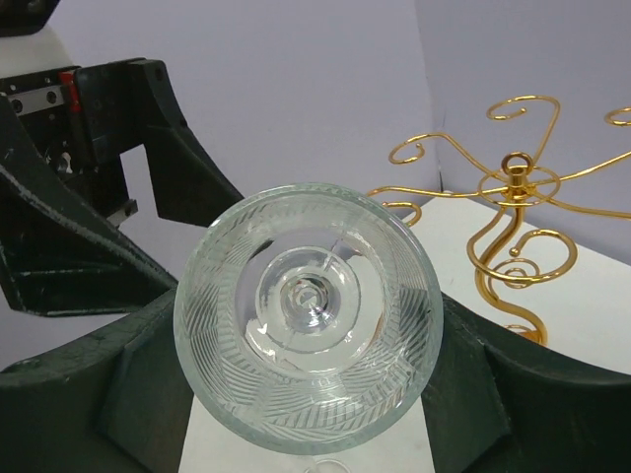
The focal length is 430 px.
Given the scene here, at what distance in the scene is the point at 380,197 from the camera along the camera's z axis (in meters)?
0.83

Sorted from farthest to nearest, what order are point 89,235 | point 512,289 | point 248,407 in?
1. point 512,289
2. point 89,235
3. point 248,407

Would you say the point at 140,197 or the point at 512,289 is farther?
the point at 512,289

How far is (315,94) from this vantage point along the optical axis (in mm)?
680

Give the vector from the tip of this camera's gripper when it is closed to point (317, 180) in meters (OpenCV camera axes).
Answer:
(0.007, -0.115, 0.596)

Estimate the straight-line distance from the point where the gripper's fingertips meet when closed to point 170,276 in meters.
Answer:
0.08

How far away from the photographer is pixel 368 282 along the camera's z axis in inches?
4.19

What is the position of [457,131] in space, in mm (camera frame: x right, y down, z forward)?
(264, -195, 791)

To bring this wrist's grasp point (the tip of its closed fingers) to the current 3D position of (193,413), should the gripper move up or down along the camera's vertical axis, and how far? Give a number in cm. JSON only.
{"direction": "down", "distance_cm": 24.3}

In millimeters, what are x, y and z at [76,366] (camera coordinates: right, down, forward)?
(-41, 22, 74)

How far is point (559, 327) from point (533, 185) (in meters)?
0.34

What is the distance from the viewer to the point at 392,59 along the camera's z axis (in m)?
0.73

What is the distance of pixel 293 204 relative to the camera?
0.342ft

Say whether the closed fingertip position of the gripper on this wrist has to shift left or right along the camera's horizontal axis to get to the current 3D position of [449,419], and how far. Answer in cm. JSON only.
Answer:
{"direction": "right", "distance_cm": 3.6}

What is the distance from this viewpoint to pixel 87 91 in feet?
0.72

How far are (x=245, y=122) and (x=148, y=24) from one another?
178 mm

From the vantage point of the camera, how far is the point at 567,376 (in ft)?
0.22

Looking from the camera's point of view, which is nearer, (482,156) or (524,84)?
(524,84)

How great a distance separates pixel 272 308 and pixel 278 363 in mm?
13

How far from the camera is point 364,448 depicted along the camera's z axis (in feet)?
1.70

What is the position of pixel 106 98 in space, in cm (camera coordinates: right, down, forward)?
(-11.4, -7.6, 23.2)

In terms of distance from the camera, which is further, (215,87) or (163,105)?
(215,87)

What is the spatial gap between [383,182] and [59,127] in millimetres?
663

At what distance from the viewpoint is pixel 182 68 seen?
56.5 centimetres

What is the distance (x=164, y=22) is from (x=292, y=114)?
22.2cm

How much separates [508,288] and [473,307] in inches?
2.56

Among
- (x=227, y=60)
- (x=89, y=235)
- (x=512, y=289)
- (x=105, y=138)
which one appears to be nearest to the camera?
(x=89, y=235)
